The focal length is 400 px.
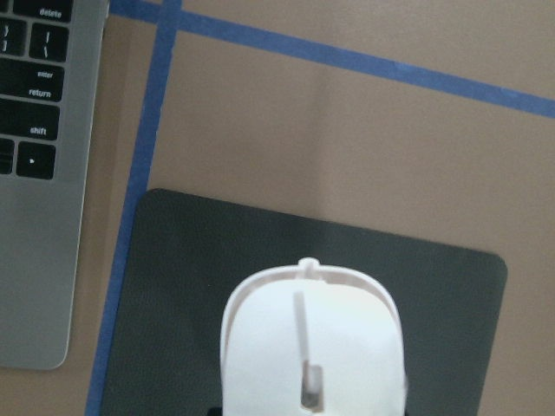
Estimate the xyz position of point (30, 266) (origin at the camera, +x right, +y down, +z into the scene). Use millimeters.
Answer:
(-124, 29, 202)

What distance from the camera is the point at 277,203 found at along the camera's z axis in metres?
0.22

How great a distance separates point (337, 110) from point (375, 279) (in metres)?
0.10

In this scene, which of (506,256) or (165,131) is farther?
(506,256)

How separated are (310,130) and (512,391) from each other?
0.20 m

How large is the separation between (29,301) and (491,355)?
255 millimetres

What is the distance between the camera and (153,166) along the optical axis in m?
0.21

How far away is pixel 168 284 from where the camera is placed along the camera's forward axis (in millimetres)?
216

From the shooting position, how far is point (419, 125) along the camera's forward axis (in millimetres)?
223

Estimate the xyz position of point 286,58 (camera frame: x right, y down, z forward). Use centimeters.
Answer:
(0.5, -8.1, 21.4)

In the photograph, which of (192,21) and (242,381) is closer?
(242,381)

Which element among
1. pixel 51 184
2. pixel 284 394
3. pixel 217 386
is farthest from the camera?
pixel 217 386

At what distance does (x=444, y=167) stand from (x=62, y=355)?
0.747 ft

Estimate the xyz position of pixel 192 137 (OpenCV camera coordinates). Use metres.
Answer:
(-0.045, -0.038, 0.212)

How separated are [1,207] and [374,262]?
0.639 feet

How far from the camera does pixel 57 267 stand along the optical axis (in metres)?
0.20

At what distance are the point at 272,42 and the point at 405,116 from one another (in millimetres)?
83

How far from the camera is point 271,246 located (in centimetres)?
22.0

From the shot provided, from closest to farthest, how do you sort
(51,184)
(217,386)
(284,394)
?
1. (284,394)
2. (51,184)
3. (217,386)

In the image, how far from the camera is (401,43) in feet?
0.72

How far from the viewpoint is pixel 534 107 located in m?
0.23

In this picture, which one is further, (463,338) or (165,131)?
(463,338)

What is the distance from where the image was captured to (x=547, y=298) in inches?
9.29
